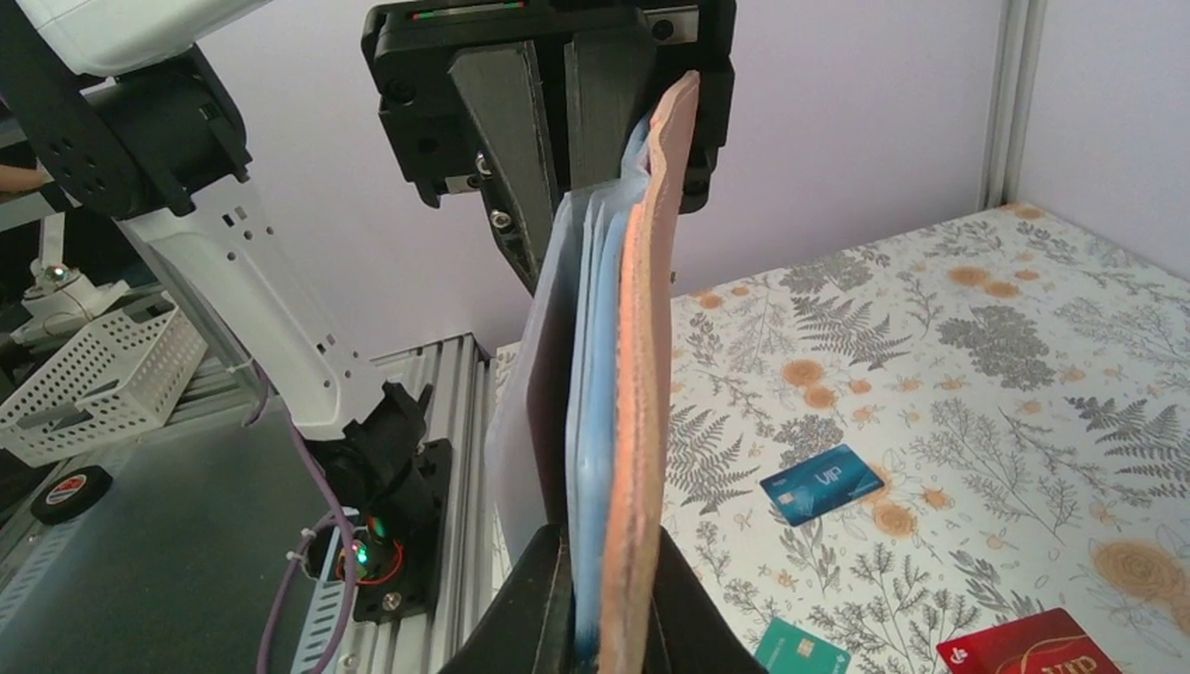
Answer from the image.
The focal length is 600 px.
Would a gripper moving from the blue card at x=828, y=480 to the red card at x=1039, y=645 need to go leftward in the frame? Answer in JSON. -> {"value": "no"}
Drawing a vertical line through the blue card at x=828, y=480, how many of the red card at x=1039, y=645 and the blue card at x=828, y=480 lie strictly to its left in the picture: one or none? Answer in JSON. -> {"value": "none"}
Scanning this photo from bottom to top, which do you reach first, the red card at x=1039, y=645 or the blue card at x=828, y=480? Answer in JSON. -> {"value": "the red card"}
